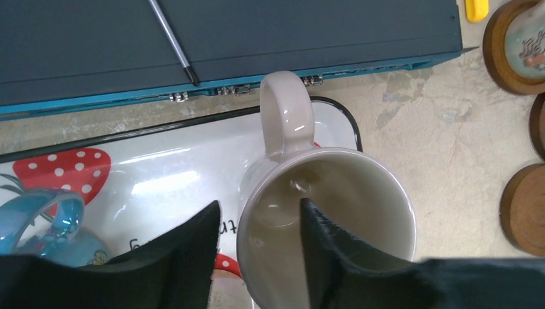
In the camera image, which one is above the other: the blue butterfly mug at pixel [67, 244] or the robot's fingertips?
The robot's fingertips appear above the blue butterfly mug at pixel [67, 244] in the camera image.
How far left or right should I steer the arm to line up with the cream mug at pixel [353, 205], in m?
Roughly 0.055 m to the right.
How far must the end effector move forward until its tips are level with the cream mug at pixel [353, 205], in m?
0.012 m more.
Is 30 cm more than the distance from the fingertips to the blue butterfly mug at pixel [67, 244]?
yep
